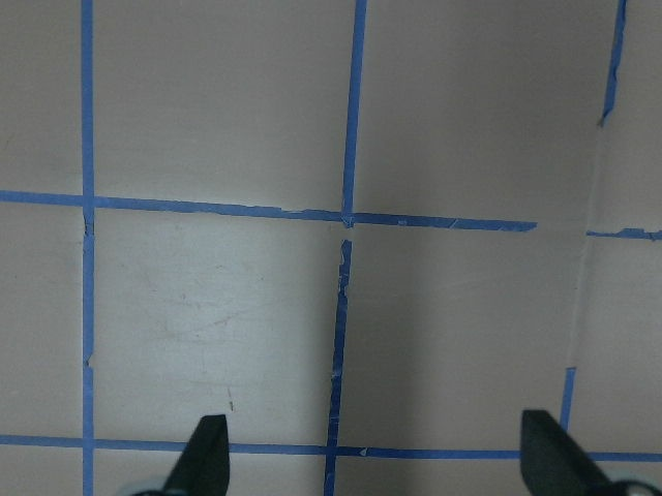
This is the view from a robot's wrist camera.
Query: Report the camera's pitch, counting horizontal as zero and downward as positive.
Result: ~81 degrees
